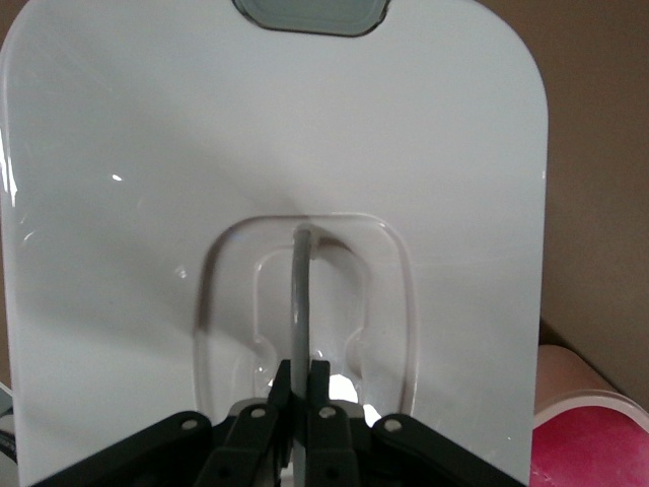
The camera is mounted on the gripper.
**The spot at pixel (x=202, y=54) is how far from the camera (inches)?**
Approximately 5.8 inches

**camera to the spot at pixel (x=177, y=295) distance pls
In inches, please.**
Approximately 6.2 inches

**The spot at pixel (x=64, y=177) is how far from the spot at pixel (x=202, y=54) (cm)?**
Approximately 6.8 centimeters

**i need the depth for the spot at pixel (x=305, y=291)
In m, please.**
Approximately 0.149 meters

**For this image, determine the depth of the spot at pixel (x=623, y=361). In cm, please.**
Approximately 50.2 centimeters

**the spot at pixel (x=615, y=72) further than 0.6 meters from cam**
Nope

